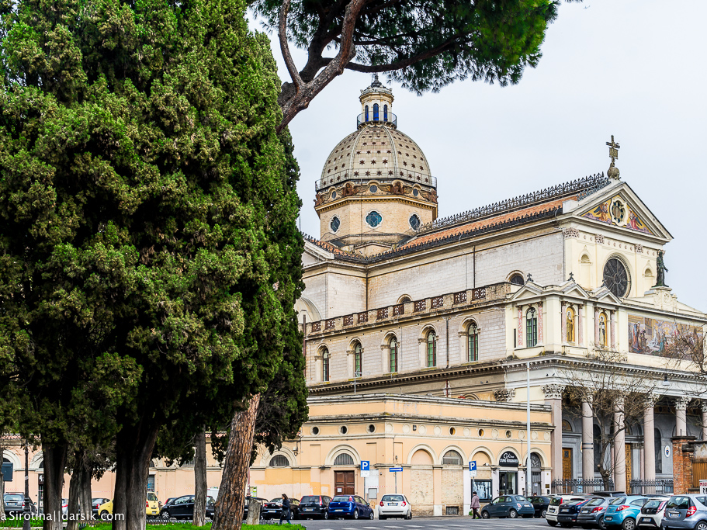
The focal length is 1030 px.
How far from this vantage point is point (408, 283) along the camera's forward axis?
220 ft

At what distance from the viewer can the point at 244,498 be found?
76.3 feet

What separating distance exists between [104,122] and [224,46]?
11.7 ft

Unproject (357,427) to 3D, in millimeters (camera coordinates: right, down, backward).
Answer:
(182, 7652, -48218)

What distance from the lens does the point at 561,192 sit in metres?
61.7

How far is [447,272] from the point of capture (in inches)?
2529

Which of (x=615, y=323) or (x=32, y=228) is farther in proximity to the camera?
(x=615, y=323)

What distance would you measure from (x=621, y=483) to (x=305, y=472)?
17815 millimetres

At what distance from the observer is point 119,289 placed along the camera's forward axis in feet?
59.3

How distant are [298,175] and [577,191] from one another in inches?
1334

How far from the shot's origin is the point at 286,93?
78.1ft

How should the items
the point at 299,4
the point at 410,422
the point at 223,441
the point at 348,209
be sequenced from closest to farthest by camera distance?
the point at 299,4, the point at 223,441, the point at 410,422, the point at 348,209

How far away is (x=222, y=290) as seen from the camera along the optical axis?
18.8 meters

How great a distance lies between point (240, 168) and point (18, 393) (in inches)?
230

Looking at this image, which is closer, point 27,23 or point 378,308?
point 27,23

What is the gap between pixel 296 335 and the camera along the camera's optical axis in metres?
33.2

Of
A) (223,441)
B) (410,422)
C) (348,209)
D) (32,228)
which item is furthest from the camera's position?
(348,209)

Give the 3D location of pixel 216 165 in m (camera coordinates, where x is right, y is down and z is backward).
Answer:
(-2.57, -1.86, -19.25)

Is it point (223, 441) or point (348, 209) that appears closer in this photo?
point (223, 441)

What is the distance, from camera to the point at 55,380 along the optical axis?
18.9 m

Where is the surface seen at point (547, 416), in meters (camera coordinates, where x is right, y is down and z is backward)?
(10.00, 7.80, -52.90)

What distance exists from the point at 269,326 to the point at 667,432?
156 ft

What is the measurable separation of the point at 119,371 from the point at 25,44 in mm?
6078
